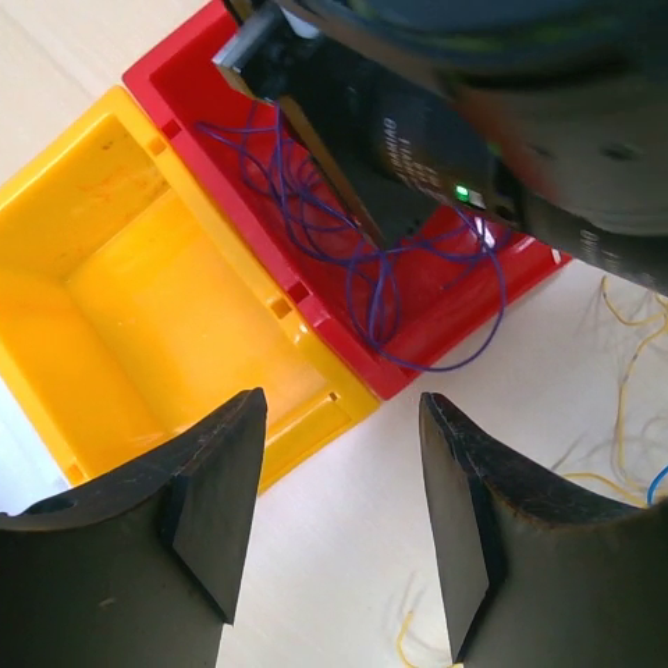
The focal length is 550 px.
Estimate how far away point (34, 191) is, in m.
0.244
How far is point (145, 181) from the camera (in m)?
0.289
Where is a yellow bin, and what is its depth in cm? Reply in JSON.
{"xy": [124, 312], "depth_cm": 30.9}
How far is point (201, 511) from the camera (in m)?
0.091
